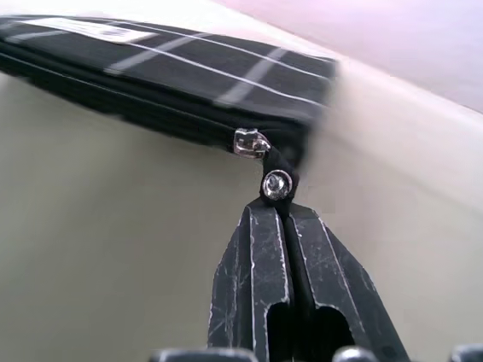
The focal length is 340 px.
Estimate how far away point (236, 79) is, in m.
0.131
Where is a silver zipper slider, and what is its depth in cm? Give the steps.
Location: (251, 144)
Edge pixels: (234, 139), (270, 146)
Size in pixels = √((270 - 234)² + (146 - 139)²) = 37 px
True size ≈ 1.1 cm
Distance = focal length · true size / size in pixels = 340 · 1.1 / 37 = 10.1 cm
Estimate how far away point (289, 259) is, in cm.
6.9
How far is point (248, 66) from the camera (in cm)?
15.3
